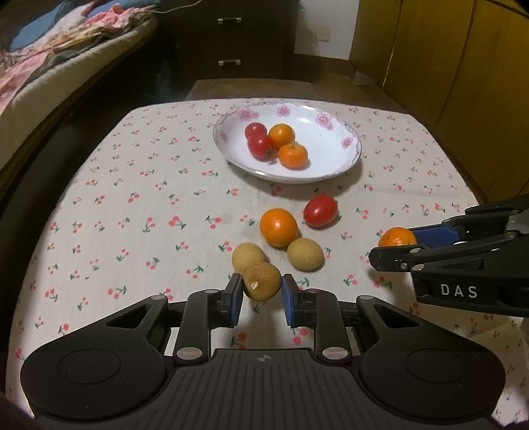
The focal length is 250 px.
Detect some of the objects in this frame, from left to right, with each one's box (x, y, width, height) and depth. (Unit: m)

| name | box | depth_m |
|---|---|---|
| dark drawer cabinet | [162, 0, 137, 79] | 0.800 |
| white floral bowl | [213, 99, 148, 85] | 0.318 |
| red tomato | [244, 122, 23, 17] | 0.303 |
| red tomato | [248, 134, 28, 26] | 0.281 |
| red tomato | [303, 194, 35, 34] | 0.232 |
| white wall outlet | [314, 26, 17, 16] | 1.114 |

